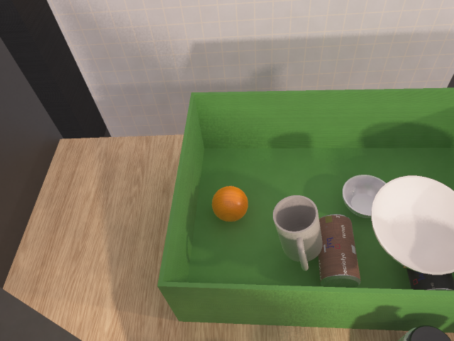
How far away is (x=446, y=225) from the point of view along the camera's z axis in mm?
612

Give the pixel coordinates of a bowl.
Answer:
(361, 194)

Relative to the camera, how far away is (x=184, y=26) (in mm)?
998

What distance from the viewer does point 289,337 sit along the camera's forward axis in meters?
0.629

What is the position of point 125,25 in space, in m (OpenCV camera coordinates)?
(-0.268, -0.383, 1.000)

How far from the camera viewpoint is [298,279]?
0.685 m

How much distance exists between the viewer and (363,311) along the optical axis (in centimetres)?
55.7

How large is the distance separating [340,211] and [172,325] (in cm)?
38.8

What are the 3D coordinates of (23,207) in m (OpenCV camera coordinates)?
(-0.428, 0.077, 0.792)

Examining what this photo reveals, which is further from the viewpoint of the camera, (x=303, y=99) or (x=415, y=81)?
(x=415, y=81)

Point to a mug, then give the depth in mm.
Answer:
(296, 219), 677 mm

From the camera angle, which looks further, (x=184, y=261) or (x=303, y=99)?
(x=303, y=99)

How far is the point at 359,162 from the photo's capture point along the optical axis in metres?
0.834

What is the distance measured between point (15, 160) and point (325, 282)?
0.648 meters

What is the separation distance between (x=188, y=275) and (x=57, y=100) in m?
1.044

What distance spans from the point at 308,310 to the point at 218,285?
5.95 inches

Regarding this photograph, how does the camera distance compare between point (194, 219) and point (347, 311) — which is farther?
point (194, 219)

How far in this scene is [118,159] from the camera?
897 mm

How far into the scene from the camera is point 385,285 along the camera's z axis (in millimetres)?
667
